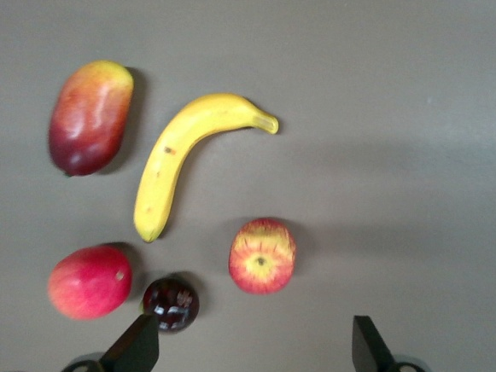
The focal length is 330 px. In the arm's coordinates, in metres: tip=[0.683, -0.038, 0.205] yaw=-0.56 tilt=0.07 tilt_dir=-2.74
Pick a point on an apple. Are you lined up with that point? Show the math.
Apple: pixel (262, 254)
Where the gripper would land: (271, 251)
Gap right in the picture ≈ -0.008 m
Gap up in the picture ≈ -0.002 m
Picture right, in the arm's axes = (cos(yaw), sin(yaw)) = (cos(-0.56), sin(-0.56)) = (0.847, -0.531)
Picture up, in the arm's axes = (-sin(yaw), cos(yaw)) = (0.531, 0.847)
Move = gap right × picture right + gap up × picture up = -0.008 × (0.847, -0.531) + (-0.002) × (0.531, 0.847) = (-0.008, 0.003) m
Target = tip + move = (0.683, -0.038) + (-0.008, 0.003) = (0.675, -0.035) m
Length of the move = √((-0.008)² + 0.003²) = 0.009 m
Lined up (within 0.02 m)? 0.009 < 0.02, so yes
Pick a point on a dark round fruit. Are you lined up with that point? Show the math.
Dark round fruit: pixel (169, 304)
Where the gripper would land: (271, 251)
Gap right in the picture ≈ -0.107 m
Gap up in the picture ≈ -0.059 m
Picture right, in the arm's axes = (cos(yaw), sin(yaw)) = (cos(-0.56), sin(-0.56)) = (0.847, -0.531)
Picture up, in the arm's axes = (-sin(yaw), cos(yaw)) = (0.531, 0.847)
Move = gap right × picture right + gap up × picture up = -0.107 × (0.847, -0.531) + (-0.059) × (0.531, 0.847) = (-0.122, 0.007) m
Target = tip + move = (0.683, -0.038) + (-0.122, 0.007) = (0.561, -0.031) m
Length of the move = √((-0.122)² + 0.007²) = 0.122 m
Lined up (within 0.02 m)? 0.122 ≥ 0.02, so no
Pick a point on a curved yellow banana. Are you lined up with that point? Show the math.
Curved yellow banana: pixel (183, 154)
Where the gripper would land: (271, 251)
Gap right in the picture ≈ -0.086 m
Gap up in the picture ≈ 0.094 m
Picture right, in the arm's axes = (cos(yaw), sin(yaw)) = (cos(-0.56), sin(-0.56)) = (0.847, -0.531)
Picture up, in the arm's axes = (-sin(yaw), cos(yaw)) = (0.531, 0.847)
Move = gap right × picture right + gap up × picture up = -0.086 × (0.847, -0.531) + 0.094 × (0.531, 0.847) = (-0.023, 0.125) m
Target = tip + move = (0.683, -0.038) + (-0.023, 0.125) = (0.660, 0.087) m
Length of the move = √((-0.023)² + 0.125²) = 0.127 m
Lined up (within 0.02 m)? 0.127 ≥ 0.02, so no
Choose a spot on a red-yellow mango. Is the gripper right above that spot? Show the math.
Red-yellow mango: pixel (90, 115)
Where the gripper would land: (271, 251)
Gap right in the picture ≈ -0.166 m
Gap up in the picture ≈ 0.132 m
Picture right, in the arm's axes = (cos(yaw), sin(yaw)) = (cos(-0.56), sin(-0.56)) = (0.847, -0.531)
Picture up, in the arm's axes = (-sin(yaw), cos(yaw)) = (0.531, 0.847)
Move = gap right × picture right + gap up × picture up = -0.166 × (0.847, -0.531) + 0.132 × (0.531, 0.847) = (-0.071, 0.200) m
Target = tip + move = (0.683, -0.038) + (-0.071, 0.200) = (0.612, 0.162) m
Length of the move = √((-0.071)² + 0.200²) = 0.212 m
Lined up (within 0.02 m)? 0.212 ≥ 0.02, so no
